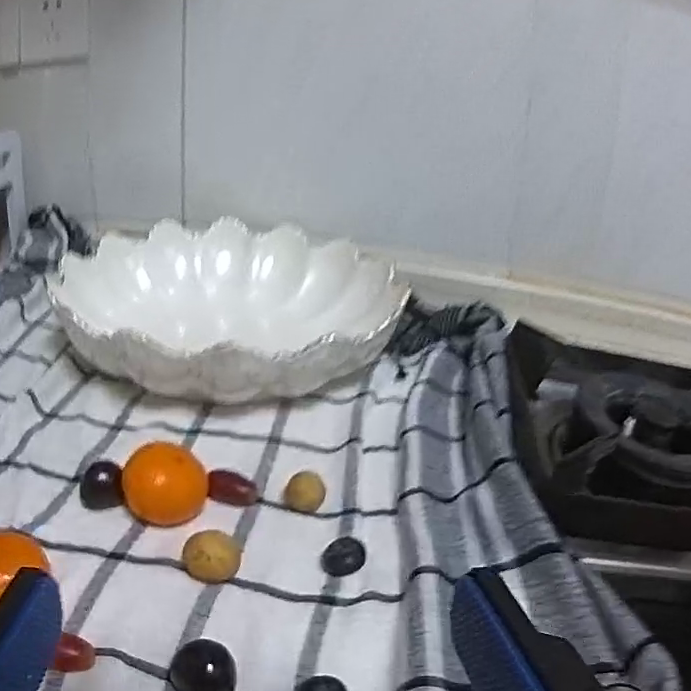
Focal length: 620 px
Would the tangerine @ (x=166, y=480) have to move leftward in the picture to reach its centre?

no

Would lifting the tangerine @ (x=166, y=480) straight up in the picture leave it on the right side of the image?

no

If the camera pans steadily, which direction, left or right, keeps the bowl @ (x=227, y=313) in view the longest?

left

